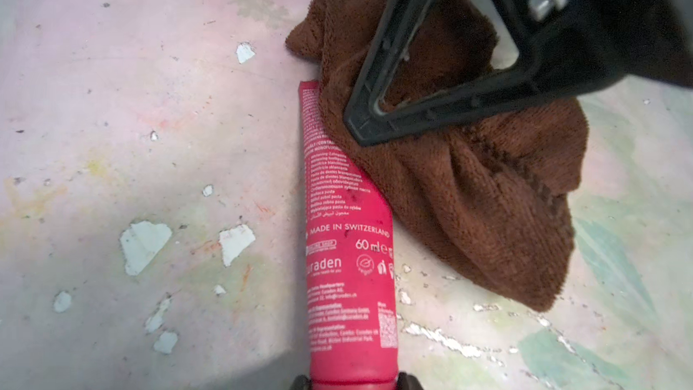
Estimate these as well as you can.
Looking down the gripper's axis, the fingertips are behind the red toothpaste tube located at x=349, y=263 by 16 millimeters.
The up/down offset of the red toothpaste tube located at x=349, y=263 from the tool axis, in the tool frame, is 32 millimeters up.
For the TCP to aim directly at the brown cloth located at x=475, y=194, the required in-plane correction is 41 millimeters right and 51 millimeters up.
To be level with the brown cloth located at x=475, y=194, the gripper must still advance 27 millimeters.
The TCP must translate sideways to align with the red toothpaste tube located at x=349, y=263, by 2 millimeters left.
